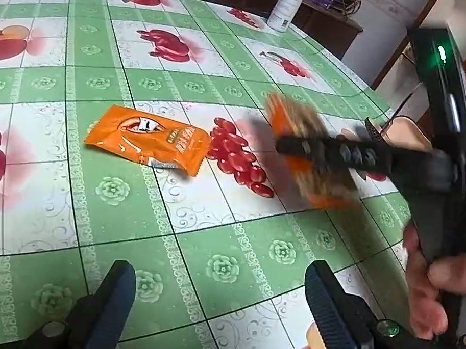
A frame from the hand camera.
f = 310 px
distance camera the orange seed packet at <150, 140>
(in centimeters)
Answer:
Estimated at 22.2 cm.
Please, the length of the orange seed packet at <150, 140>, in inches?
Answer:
It comes to about 3.4 in.
